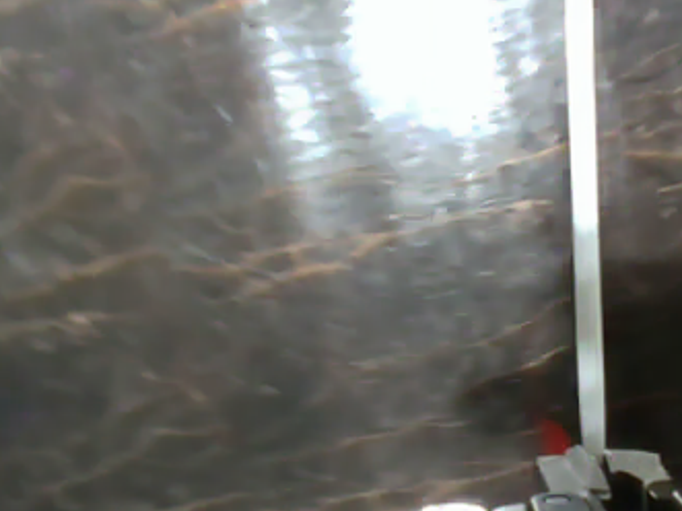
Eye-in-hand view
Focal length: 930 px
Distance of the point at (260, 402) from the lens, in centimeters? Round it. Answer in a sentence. Seen from the camera, the point at (260, 402) lies at a depth of 54 centimeters.
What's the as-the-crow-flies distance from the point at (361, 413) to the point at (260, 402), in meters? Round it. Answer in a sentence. Taking depth into account, the point at (361, 413) and the point at (260, 402) are 0.06 meters apart.
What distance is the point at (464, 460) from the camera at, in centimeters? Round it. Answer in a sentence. The point at (464, 460) has a depth from the camera of 52 centimeters.
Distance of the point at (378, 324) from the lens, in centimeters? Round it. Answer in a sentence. Seen from the camera, the point at (378, 324) lies at a depth of 52 centimeters.
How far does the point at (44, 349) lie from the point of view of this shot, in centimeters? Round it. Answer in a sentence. Measured from the camera, the point at (44, 349) is 55 centimeters away.
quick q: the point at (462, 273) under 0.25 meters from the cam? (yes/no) no
